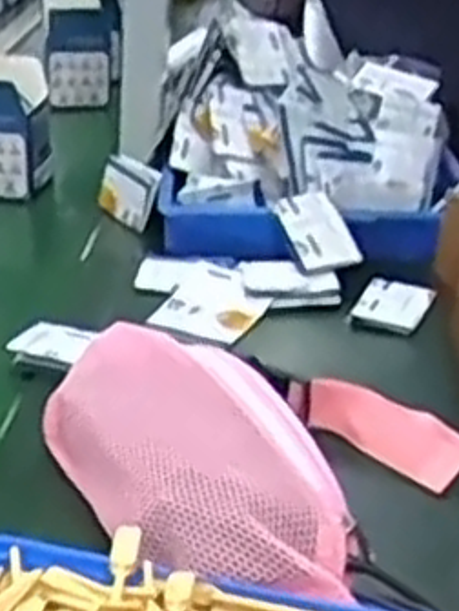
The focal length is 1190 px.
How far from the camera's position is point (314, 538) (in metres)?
0.601

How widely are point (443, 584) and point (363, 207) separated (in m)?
0.413

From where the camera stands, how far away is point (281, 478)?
64.6 cm

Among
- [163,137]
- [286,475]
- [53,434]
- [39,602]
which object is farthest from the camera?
[163,137]

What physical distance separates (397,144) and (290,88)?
0.119m

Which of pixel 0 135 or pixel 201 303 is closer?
pixel 201 303

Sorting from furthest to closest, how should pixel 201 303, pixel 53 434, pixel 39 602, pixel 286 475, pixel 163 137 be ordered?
pixel 163 137
pixel 201 303
pixel 53 434
pixel 286 475
pixel 39 602

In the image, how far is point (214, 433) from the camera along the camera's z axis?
0.686 meters

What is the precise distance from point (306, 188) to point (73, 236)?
299 mm

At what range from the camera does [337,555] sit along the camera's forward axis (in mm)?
604

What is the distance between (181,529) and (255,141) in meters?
0.546

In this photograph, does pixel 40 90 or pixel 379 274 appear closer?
pixel 379 274

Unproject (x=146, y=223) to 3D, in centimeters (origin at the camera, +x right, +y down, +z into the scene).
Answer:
(-7.4, -7.3, 106.4)

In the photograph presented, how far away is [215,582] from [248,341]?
38.8cm

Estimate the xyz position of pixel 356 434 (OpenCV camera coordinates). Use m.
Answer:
(0.080, 0.082, 0.762)

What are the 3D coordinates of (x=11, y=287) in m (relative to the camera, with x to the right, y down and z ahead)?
(-0.221, -0.018, 1.204)

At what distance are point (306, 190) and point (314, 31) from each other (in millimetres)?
1010

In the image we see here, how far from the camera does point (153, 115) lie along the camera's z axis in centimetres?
113.0

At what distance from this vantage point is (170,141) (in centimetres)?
110.2

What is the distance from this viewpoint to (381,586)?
23.79 inches

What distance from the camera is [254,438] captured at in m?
0.662

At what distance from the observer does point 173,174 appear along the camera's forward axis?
42.74 inches

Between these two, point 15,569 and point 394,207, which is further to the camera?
point 394,207
